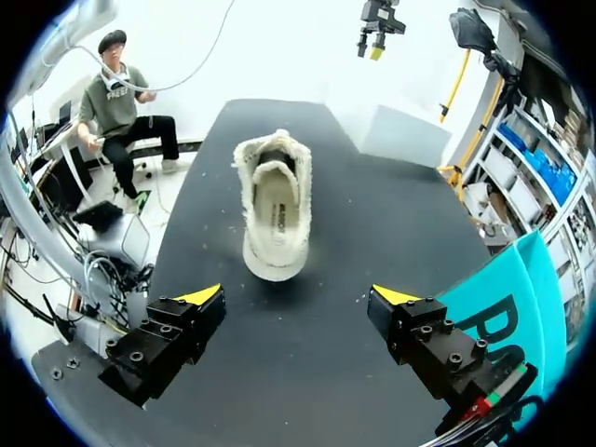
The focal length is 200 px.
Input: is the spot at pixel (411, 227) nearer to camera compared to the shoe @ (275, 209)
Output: nope
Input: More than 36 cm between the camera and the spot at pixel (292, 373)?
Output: nope
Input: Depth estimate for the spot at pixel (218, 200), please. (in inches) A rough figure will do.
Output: 11 in
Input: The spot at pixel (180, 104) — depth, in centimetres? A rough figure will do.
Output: 118 cm
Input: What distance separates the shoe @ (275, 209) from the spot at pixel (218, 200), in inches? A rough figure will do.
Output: 4 in
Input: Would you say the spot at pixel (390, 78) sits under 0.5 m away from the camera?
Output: nope
